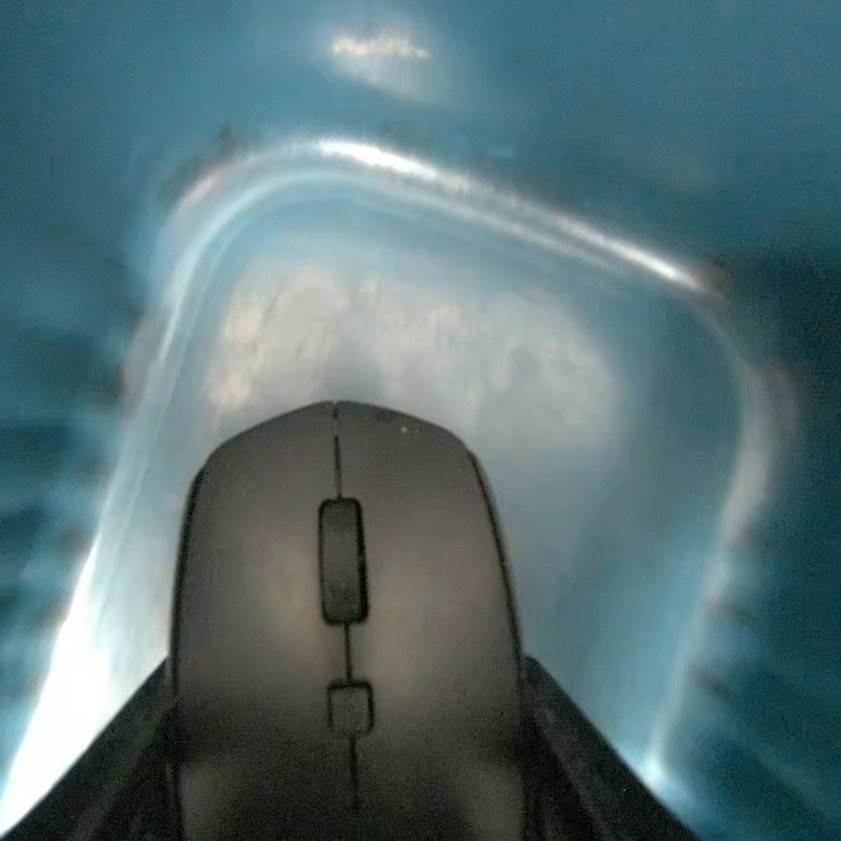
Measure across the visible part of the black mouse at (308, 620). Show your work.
Actual size ≈ 4.9 cm
Endpoints: (172, 621), (515, 620)
Apparent size = sqrt((515 - 172)^2 + (621 - 620)^2) = 343 px
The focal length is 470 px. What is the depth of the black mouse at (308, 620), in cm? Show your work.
Depth = focal length * actual size / apparent size = 470 * 4.9 / 343 = 6.7 cm
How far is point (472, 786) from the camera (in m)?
0.065
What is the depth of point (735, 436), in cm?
10.3
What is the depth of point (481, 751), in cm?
6.5
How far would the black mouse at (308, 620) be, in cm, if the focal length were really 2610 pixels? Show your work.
Depth = focal length * actual size / apparent size = 2610 * 4.9 / 343 = 37.3 cm
